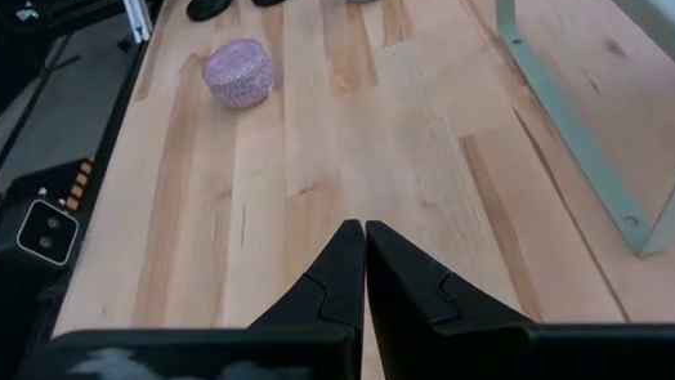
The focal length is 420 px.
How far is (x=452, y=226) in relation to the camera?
0.262 metres

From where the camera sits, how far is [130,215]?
0.354 metres

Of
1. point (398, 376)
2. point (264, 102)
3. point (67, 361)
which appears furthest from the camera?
point (264, 102)

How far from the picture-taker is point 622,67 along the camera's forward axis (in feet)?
0.955

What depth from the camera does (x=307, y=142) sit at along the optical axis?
341mm

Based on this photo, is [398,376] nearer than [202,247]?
Yes

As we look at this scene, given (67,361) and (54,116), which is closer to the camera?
(67,361)

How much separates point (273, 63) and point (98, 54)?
2619 mm

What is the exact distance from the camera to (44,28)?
2.083 ft

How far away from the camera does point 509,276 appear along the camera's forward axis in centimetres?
23.5

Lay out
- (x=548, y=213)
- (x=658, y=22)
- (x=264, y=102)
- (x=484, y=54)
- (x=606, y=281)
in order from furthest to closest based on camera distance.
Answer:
(x=264, y=102) → (x=484, y=54) → (x=548, y=213) → (x=606, y=281) → (x=658, y=22)

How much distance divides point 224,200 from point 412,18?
0.244 meters

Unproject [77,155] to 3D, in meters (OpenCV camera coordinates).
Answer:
(-1.225, -0.165, 1.943)

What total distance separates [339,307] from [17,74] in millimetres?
3197

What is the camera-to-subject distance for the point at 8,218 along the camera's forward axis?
1.025ft

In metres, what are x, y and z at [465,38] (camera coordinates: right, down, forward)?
(0.111, -0.132, 0.357)

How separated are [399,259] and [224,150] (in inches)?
12.19

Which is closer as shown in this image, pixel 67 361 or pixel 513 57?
pixel 67 361

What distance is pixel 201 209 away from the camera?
0.335 meters

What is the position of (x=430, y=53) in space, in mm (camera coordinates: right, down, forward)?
(81, -118, 358)

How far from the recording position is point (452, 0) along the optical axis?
15.42 inches

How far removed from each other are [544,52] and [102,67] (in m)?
2.652

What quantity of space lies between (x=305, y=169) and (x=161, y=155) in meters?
0.155
